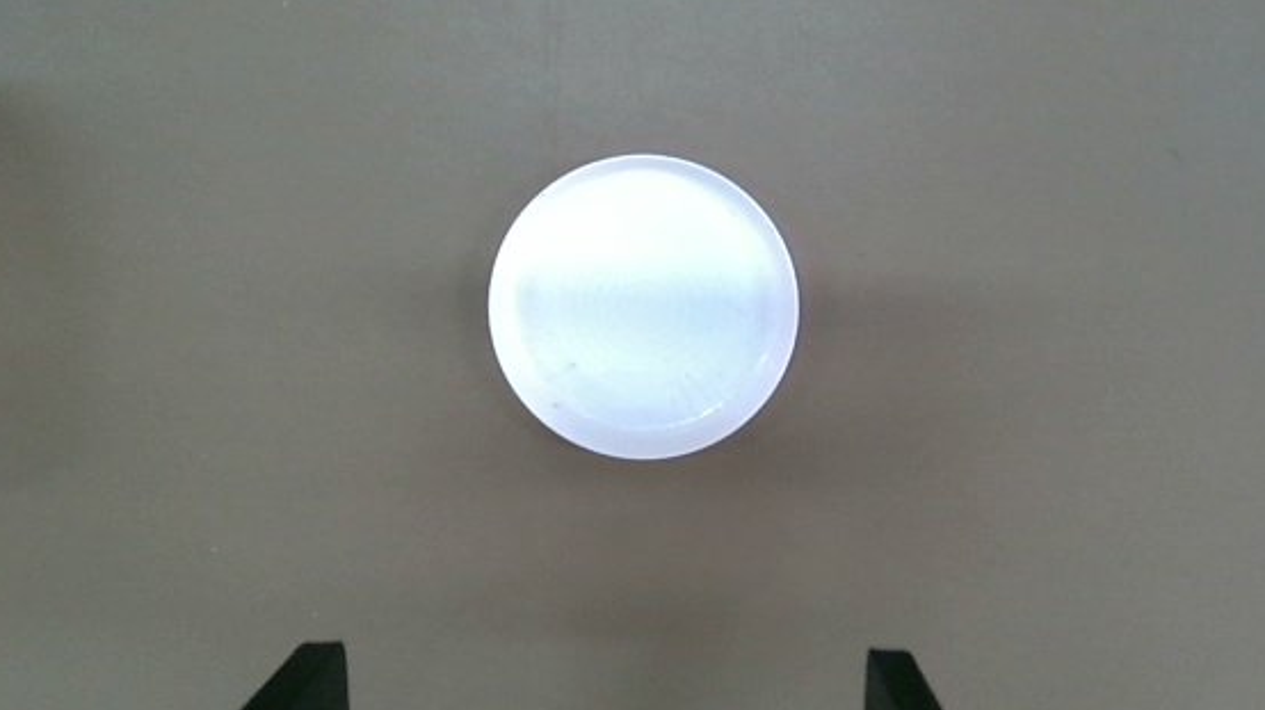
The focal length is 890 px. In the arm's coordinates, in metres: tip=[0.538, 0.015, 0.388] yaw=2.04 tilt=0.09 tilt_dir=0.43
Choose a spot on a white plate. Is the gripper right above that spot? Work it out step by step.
White plate: pixel (645, 288)
Where the gripper would land: (650, 317)
Error right in the picture ~ -0.003 m
Error up in the picture ~ 0.017 m
Picture right, in the arm's axes = (cos(yaw), sin(yaw)) = (cos(2.04), sin(2.04)) = (-0.452, 0.892)
Picture up, in the arm's axes = (-sin(yaw), cos(yaw)) = (-0.892, -0.452)
Move = error right * picture right + error up * picture up = -0.003 * (-0.452, 0.892) + 0.017 * (-0.892, -0.452) = (-0.014, -0.010) m
New position = tip + move = (0.538, 0.015) + (-0.014, -0.010) = (0.524, 0.005) m
Length of the move = sqrt((-0.014)**2 + (-0.010)**2) = 0.017 m
Lined up (within 0.02 m)? 0.017 < 0.02, so yes
